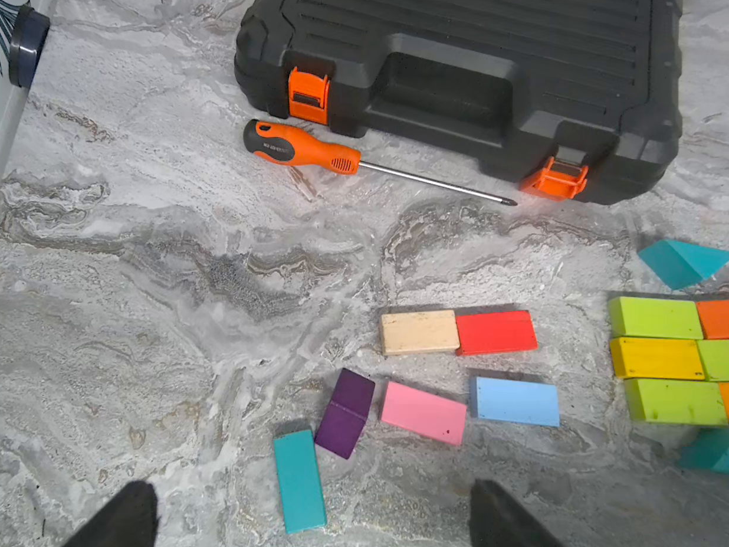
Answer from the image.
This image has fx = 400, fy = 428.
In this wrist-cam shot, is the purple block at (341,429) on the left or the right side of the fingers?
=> The purple block at (341,429) is positioned to the gripper's right.
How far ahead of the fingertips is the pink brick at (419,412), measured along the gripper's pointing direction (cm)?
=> The gripper's remaining advance to be level with the pink brick at (419,412) is 16.1 cm.
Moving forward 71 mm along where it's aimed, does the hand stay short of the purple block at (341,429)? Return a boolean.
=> true
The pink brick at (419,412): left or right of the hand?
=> For alignment with the pink brick at (419,412), the direction of travel is right.
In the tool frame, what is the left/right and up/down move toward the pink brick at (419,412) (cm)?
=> To line the gripper up with the pink brick at (419,412) in its own frame, it should move 7.9 cm to the right and 12.8 cm down.
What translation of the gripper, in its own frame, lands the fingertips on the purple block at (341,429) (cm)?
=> In the gripper frame, the offset from the fingertips to the purple block at (341,429) is 1.9 cm to the right, 13.5 cm down and 15.2 cm forward.
